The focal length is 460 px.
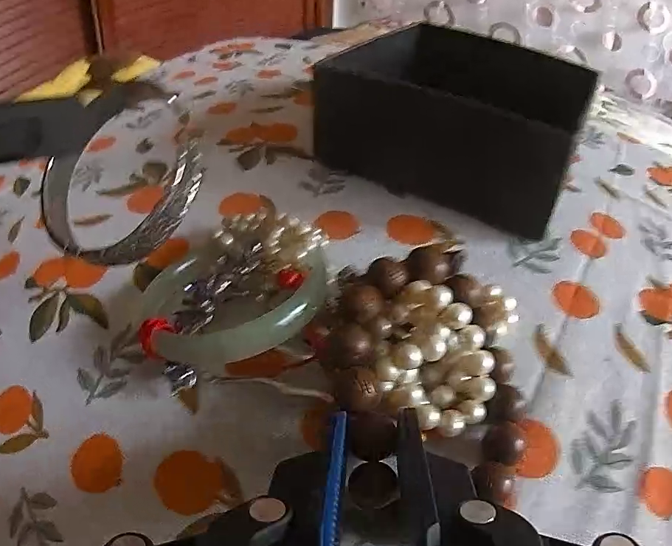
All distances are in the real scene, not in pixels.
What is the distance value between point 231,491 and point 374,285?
0.08 meters

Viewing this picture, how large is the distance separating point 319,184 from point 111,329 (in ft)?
0.40

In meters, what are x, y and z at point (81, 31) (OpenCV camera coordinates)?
(-0.515, -0.491, 0.712)

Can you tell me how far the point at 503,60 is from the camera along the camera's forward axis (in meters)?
0.26

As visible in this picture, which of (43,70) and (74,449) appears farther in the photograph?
(43,70)

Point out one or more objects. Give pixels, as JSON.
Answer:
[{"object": "green jade bangle", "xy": [241, 330]}, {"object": "brown wooden bead bracelet", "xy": [374, 440]}, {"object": "white pearl bracelet", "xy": [440, 344]}]

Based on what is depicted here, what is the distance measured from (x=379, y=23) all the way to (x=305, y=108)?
4.096 feet

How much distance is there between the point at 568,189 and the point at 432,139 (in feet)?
0.31

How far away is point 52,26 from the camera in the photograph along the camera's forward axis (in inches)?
25.59

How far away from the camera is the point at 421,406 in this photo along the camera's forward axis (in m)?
0.12

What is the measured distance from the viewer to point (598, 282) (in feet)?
0.58

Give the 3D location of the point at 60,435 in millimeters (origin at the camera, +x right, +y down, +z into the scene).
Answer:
(-98, 54, 130)

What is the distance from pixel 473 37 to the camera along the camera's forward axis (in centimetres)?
26.0

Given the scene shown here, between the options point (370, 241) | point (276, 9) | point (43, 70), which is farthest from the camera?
point (276, 9)

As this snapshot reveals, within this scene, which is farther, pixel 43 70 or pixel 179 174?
pixel 43 70

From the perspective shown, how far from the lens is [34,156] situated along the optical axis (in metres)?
0.12

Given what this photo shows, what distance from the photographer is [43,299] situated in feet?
0.58

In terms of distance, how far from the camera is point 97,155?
267 mm
